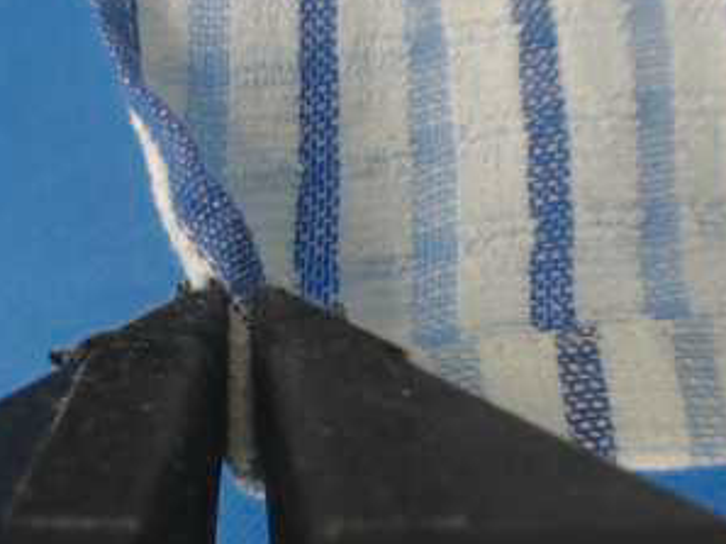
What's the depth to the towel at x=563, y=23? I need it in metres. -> 0.219 m
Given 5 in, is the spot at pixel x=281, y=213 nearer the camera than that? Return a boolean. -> false
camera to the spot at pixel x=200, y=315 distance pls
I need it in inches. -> 5.4 in
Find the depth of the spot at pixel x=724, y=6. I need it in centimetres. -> 22.4 cm
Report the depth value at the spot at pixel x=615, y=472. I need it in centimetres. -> 9.9 cm
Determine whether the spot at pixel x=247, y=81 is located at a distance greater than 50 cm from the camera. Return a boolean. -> false
